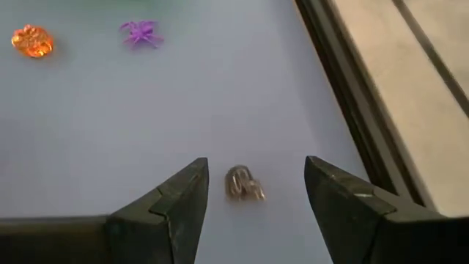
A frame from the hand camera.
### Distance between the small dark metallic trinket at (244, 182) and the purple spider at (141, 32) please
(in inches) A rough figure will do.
6 in

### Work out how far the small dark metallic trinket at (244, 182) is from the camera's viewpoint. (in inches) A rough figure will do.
6 in

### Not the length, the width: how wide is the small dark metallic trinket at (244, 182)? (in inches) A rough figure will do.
1 in

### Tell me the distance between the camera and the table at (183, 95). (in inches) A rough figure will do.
7 in

